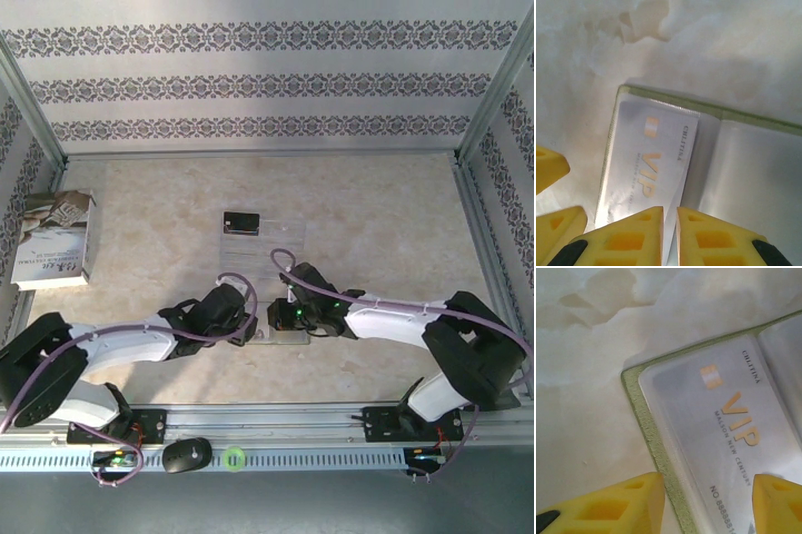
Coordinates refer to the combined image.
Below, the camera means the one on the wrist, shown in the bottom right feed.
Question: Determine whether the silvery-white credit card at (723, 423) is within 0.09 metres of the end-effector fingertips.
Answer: yes

